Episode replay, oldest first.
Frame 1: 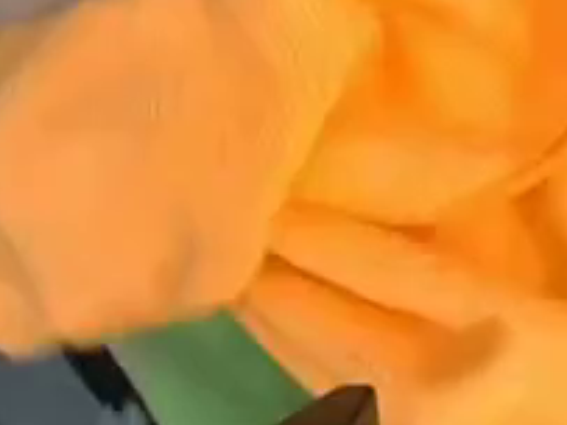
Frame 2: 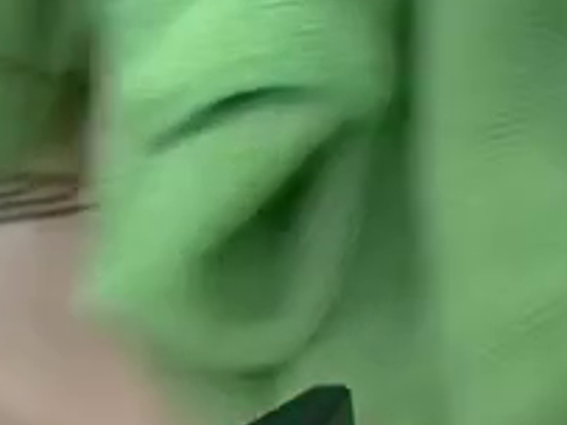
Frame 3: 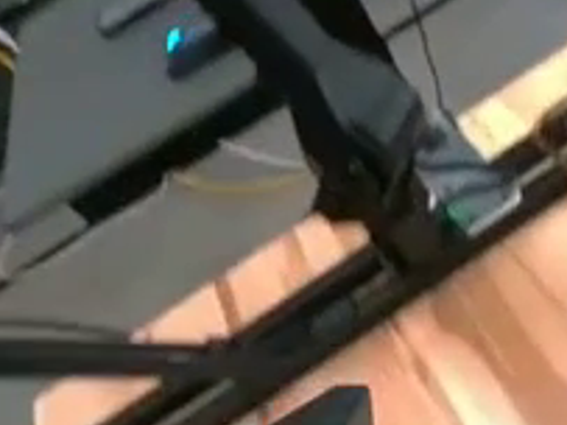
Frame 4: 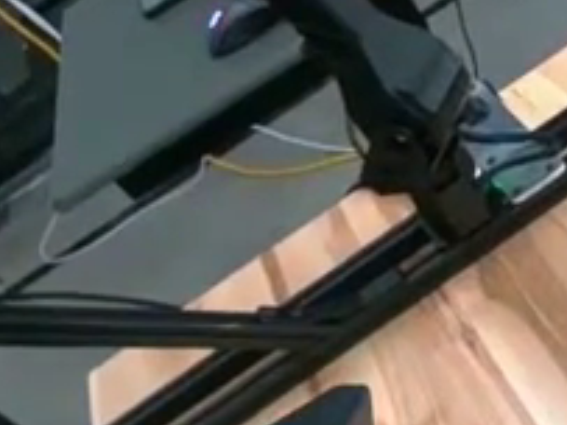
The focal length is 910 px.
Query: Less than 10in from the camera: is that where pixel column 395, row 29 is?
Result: No.
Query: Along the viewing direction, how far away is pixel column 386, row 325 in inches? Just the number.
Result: 27.4
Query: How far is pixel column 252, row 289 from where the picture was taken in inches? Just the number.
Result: 32.7
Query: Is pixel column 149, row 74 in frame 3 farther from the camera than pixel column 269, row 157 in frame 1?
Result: Yes.
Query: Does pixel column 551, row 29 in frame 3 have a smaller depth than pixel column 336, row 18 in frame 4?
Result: No.
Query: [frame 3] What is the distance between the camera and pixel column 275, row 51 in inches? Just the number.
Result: 23.2
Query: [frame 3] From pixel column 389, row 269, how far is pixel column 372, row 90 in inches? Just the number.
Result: 6.3
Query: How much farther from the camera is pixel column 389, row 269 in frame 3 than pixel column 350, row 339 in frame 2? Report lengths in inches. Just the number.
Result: 20.8
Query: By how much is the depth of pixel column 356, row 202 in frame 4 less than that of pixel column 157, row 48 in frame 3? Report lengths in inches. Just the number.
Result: 13.8
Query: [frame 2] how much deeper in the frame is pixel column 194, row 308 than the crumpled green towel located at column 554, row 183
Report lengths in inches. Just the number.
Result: 1.9
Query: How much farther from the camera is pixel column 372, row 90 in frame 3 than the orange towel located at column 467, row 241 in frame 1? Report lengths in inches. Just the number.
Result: 15.5
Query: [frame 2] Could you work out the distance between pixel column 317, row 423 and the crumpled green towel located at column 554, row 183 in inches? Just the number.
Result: 2.3
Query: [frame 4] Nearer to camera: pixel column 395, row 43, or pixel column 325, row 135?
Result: pixel column 395, row 43
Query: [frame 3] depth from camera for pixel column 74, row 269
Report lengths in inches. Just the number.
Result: 116.7
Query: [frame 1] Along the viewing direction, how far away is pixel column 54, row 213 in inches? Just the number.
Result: 9.7
